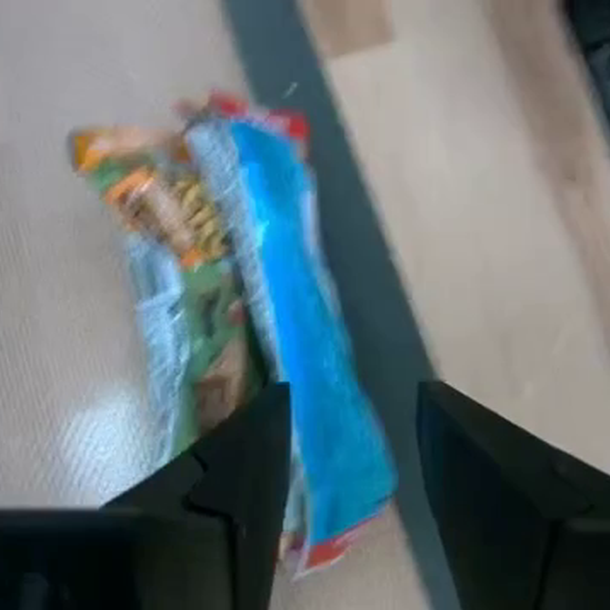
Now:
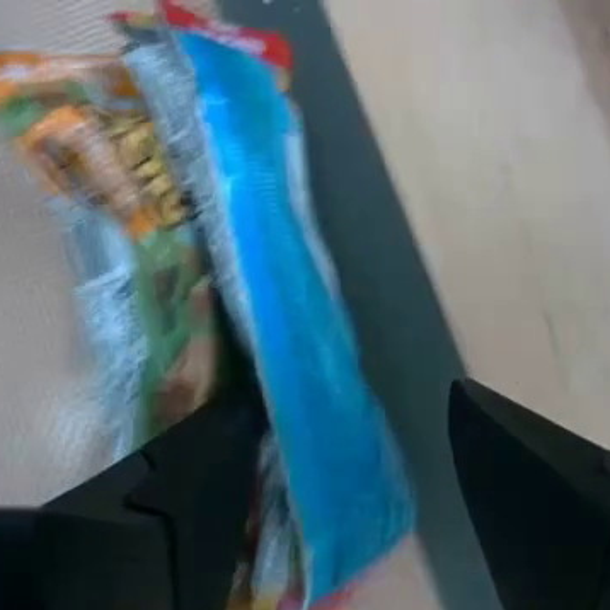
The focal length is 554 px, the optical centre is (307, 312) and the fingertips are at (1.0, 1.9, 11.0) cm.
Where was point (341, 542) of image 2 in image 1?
[335, 500]
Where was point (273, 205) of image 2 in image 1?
[291, 245]
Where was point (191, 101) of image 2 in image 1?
[234, 167]
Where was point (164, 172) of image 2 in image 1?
[211, 220]
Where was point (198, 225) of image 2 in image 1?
[235, 260]
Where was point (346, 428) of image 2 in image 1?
[341, 411]
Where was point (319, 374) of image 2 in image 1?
[322, 371]
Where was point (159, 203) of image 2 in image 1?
[206, 243]
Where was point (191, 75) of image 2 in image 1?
[233, 148]
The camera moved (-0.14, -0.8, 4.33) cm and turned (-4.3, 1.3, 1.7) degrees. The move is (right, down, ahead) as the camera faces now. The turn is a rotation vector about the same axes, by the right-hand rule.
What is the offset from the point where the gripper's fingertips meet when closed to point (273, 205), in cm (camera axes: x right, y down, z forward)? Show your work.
Same point in image 1: (291, 245)
Lens distortion: small
Corrected for the turn = (291, 245) rotated by (4.3, -1.3, -1.7) degrees = (276, 203)
Disparity in x = 276 − 273 = 3 px, too small to triangulate
Estimated depth ≈ 11.2 cm
Right of the camera = (x − centre x) × depth / focal length = (273 − 307) × 11.2 / 554 = -0.7 cm
Down from the camera = (y − centre y) × depth / focal length = (205 − 312) × 11.2 / 554 = -2.2 cm
Offset = (right, down, depth) − fingertips = (-0.7, -2.2, 11.2) − (1.0, 1.9, 11.0) = (-1.7, -4.1, 0.2) cm
If I closed now, would that point be between the fingertips? no
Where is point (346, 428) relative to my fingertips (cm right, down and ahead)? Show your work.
Same point in image 1: (341, 411)
Lens distortion: small
Corrected for the turn = (341, 411) rotated by (4.3, -1.3, -1.7) degrees = (330, 368)
Disparity in y = 368 − 428 = -60 px
Pixels from centre = 368 − 312 = 56 px
Depth = (focal length × move down − pixels from centre × move ahead) / disparity = (554 × (-0.8) − 56 × 4.33) / (-60) = (-443.2 − 242.48) / (-60) = -685.68 / (-60) = 11.4 cm
Right of the camera = (x − centre x) × depth / focal length = (346 − 307) × 11.4 / 554 = 0.8 cm
Down from the camera = (y − centre y) × depth / focal length = (428 − 312) × 11.4 / 554 = 2.4 cm
Offset = (right, down, depth) − fingertips = (0.8, 2.4, 11.4) − (1.0, 1.9, 11.0) = (-0.2, 0.5, 0.4) cm
If I closed now, would that point be between the fingertips? yes
